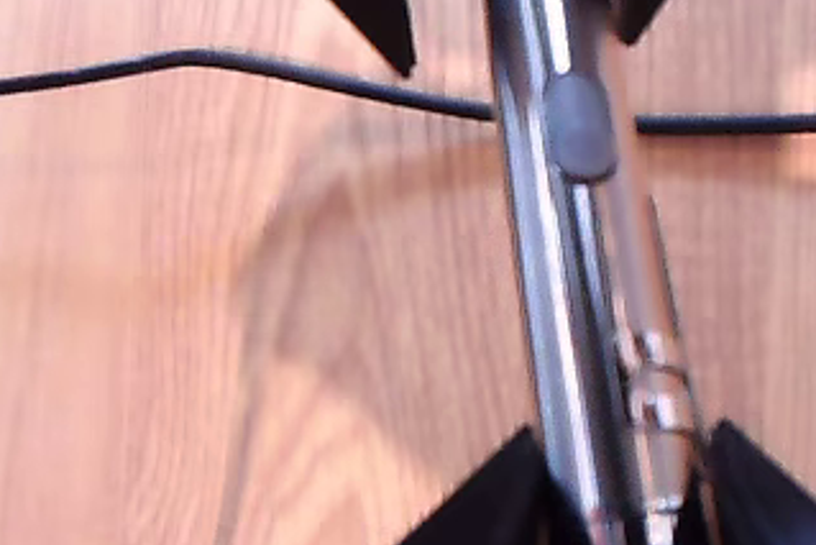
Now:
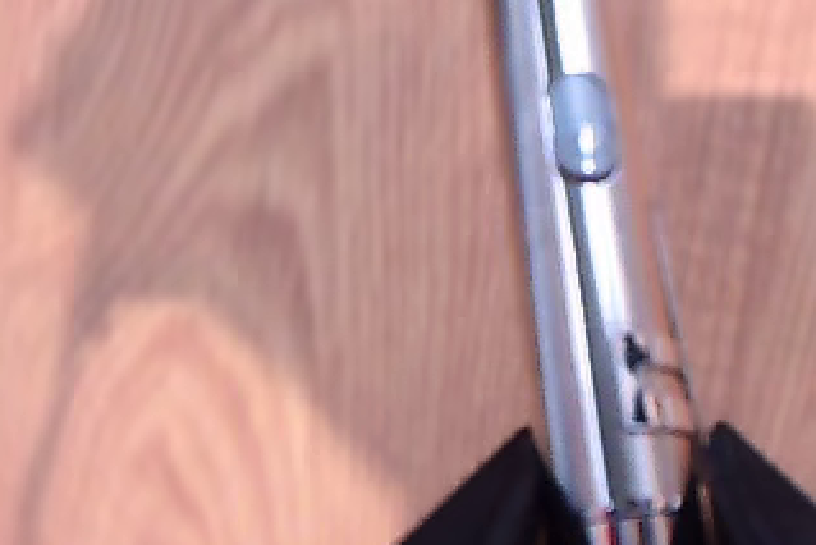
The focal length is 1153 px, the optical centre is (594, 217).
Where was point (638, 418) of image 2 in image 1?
moved
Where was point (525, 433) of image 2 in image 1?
on the gripper
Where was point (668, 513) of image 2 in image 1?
moved
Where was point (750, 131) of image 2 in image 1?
hidden
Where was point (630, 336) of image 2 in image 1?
moved
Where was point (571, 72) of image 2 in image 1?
moved
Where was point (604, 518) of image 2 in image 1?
moved
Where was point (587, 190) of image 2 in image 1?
moved
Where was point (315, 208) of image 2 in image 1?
out of view
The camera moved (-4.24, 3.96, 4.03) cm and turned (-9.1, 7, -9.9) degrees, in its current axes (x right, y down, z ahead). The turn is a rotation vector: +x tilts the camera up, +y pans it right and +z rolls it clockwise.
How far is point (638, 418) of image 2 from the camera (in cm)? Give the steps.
Match in image 1: it moved, so can't triangulate
Estimated depth ≈ 11.4 cm
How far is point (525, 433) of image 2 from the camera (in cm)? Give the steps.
Match in image 1: it moves with the camera, so can't triangulate
Estimated depth ≈ 12.8 cm
